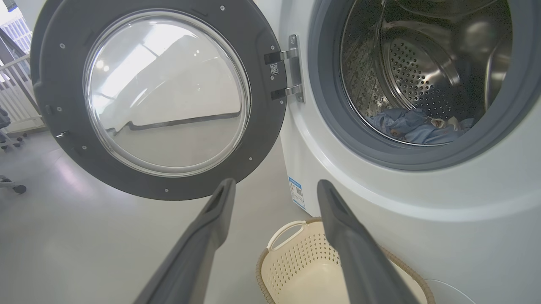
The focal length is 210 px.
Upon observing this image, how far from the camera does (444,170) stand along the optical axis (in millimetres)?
299

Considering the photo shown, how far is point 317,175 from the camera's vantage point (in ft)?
1.800

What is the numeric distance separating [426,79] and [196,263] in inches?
29.60

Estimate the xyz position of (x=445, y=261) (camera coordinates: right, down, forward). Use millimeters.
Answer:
(296, 158, 333)

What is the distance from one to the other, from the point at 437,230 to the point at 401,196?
77mm

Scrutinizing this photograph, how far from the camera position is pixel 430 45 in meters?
0.540

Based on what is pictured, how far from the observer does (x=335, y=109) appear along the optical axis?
46.0cm

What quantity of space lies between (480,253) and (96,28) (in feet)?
2.265

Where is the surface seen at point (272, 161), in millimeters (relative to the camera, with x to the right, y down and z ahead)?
(21, -35, 1119)

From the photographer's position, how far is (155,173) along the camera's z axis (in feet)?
1.473

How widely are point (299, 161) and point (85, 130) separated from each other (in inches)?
19.24

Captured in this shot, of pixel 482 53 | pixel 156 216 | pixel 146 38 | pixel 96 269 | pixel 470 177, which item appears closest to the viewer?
pixel 470 177

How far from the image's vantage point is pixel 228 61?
0.414 meters

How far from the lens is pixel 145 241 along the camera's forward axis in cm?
74.2

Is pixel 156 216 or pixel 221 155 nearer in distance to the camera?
pixel 221 155

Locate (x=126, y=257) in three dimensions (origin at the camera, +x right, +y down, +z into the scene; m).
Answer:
(-0.475, 0.302, 0.686)

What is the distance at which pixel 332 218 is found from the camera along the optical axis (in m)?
0.083

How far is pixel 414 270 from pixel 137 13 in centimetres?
69.0

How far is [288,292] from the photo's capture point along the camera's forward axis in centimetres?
51.2

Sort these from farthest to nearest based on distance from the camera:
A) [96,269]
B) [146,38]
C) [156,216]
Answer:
[156,216]
[96,269]
[146,38]

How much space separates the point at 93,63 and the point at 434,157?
57.4 cm

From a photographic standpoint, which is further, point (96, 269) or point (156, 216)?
point (156, 216)

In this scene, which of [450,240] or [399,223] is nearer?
[450,240]
